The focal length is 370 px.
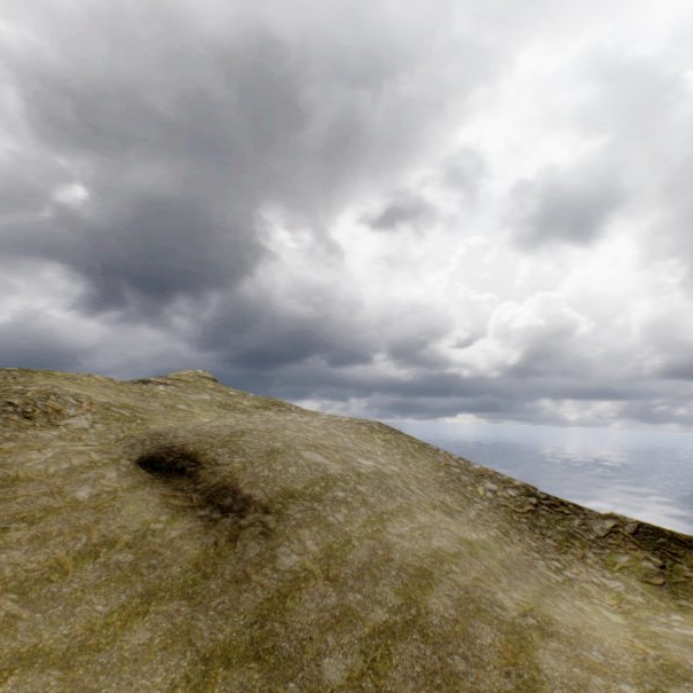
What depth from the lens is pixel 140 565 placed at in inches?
465

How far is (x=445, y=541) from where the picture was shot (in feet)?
50.2

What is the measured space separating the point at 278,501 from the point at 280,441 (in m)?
5.46

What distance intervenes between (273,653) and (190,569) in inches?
159

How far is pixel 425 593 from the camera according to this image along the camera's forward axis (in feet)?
37.3

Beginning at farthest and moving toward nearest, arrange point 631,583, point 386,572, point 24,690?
point 631,583 > point 386,572 > point 24,690

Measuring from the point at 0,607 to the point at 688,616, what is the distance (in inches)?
1131

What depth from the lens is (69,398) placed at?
23977 millimetres

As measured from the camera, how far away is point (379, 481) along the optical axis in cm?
2071

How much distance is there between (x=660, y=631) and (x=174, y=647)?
16.0 m

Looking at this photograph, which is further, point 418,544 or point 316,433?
point 316,433

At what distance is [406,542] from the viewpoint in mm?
14257

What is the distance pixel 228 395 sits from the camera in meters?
46.8

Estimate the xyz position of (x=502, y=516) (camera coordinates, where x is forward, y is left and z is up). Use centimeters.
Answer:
(2638, -1138, -1252)

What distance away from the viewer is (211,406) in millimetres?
38349

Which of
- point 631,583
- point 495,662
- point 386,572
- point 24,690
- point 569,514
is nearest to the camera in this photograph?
point 24,690

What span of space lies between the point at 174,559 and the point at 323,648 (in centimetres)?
579

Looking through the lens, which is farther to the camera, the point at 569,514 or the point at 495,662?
the point at 569,514

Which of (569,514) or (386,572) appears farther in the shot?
(569,514)

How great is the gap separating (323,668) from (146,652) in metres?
4.41

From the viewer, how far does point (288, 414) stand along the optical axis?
41716 mm

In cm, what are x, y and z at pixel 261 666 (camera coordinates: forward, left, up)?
(892, 207, -790)

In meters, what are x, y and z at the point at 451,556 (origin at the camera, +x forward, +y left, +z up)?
(14.13, -4.13, -8.27)
